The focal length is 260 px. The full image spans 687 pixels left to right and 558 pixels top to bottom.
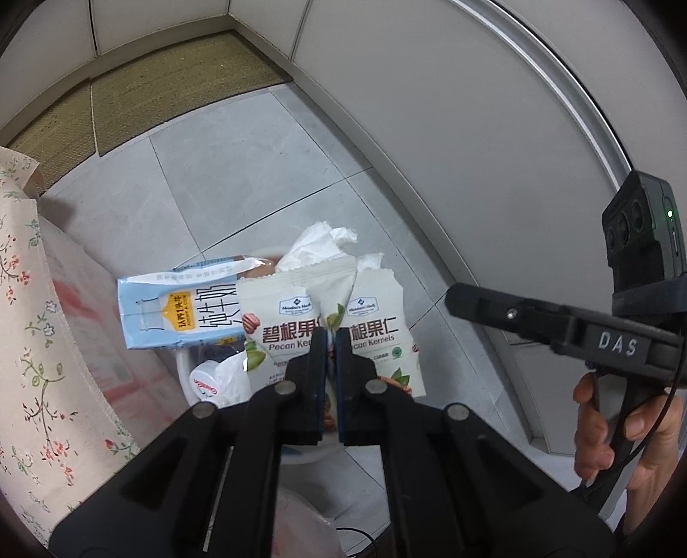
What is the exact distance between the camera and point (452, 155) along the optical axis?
315 mm

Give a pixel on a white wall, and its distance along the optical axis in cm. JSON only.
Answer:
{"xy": [472, 128], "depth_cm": 26.7}

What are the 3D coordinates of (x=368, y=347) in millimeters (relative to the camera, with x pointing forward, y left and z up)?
(155, -22, -47)

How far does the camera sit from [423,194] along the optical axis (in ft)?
1.319

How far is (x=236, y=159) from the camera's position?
0.426 metres

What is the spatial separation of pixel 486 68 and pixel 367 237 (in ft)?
1.108

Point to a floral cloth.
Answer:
(25, 343)

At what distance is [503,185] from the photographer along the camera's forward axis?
0.910 feet

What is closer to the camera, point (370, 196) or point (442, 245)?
point (442, 245)

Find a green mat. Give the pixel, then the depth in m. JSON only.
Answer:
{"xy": [163, 86], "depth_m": 0.416}

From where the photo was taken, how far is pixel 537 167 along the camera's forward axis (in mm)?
223

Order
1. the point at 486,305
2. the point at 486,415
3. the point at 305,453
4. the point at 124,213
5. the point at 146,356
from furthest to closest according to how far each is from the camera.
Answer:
1. the point at 486,415
2. the point at 124,213
3. the point at 146,356
4. the point at 305,453
5. the point at 486,305

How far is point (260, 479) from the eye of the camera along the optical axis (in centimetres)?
4.2

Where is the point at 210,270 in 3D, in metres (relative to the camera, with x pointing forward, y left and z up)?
(0.168, 0.083, 0.000)

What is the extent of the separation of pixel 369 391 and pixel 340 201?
0.423 metres

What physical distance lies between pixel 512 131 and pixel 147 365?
505mm

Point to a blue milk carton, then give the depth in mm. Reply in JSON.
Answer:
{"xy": [180, 313], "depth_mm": 154}

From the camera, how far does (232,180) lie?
0.413 metres

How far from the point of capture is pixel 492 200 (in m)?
0.304

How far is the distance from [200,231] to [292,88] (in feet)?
1.384

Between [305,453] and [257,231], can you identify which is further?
[257,231]
